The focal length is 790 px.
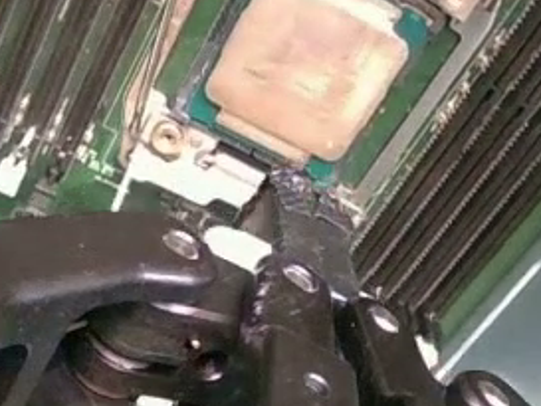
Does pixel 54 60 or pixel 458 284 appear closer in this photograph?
pixel 54 60

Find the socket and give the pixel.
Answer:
[165,143]

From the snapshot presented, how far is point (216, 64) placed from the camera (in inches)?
8.17

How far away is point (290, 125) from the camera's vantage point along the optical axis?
21.5 cm

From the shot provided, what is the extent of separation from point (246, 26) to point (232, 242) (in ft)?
0.28

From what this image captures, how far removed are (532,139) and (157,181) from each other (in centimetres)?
10.5

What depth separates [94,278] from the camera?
0.311 feet

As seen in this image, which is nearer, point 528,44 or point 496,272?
point 528,44

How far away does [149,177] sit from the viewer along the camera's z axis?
0.22m

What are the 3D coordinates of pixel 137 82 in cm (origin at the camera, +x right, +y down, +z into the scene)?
(-3.6, -3.2, 21.5)

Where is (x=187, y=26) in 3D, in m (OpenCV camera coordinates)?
(-0.022, -0.046, 0.208)

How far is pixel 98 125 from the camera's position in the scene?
0.728 ft

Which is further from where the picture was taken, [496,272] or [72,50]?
[496,272]

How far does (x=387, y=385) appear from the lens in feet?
0.35

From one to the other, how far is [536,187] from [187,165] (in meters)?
0.10

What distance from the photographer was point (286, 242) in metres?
0.14

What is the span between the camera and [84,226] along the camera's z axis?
0.10 m

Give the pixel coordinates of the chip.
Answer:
(310, 68)
